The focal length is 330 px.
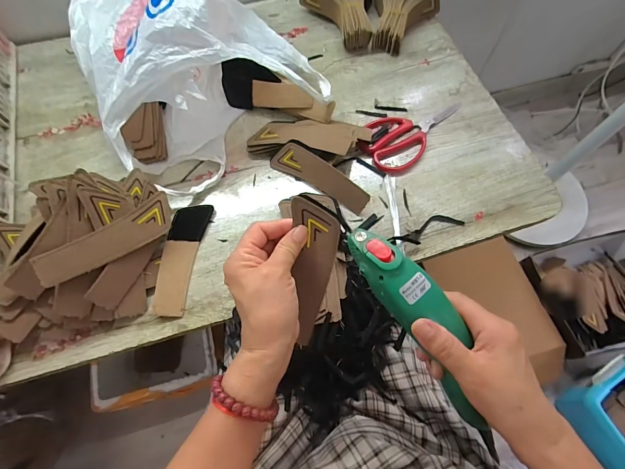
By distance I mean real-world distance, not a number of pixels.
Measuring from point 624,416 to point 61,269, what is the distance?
1.104 meters

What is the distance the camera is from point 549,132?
1249 millimetres

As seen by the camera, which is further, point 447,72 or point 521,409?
point 447,72

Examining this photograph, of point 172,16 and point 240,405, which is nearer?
point 240,405

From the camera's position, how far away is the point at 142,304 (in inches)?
16.36

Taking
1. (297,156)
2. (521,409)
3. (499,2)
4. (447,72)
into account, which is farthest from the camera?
(499,2)

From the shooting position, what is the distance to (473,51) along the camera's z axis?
1052 mm

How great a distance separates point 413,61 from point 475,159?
9.07 inches

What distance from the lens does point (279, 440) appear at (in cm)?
36.7

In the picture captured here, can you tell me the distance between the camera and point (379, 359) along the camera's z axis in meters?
0.408

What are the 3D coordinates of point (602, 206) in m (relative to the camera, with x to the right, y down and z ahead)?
(0.993, -0.096, 1.141)

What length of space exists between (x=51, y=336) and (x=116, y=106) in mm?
289

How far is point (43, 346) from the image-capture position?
402 mm

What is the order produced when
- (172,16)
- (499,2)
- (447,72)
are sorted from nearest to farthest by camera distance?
(172,16)
(447,72)
(499,2)

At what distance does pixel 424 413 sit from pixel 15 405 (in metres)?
0.772

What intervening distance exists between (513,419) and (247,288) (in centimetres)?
21.7

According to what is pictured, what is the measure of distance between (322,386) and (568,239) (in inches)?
40.23

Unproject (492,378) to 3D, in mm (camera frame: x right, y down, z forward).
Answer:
(130, 104, 241)

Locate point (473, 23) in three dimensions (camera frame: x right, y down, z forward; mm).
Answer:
(483, -633, 999)

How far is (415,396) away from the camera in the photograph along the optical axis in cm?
38.2

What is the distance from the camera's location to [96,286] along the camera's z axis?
0.385m

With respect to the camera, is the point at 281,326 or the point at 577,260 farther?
the point at 577,260

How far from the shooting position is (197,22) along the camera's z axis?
391 millimetres
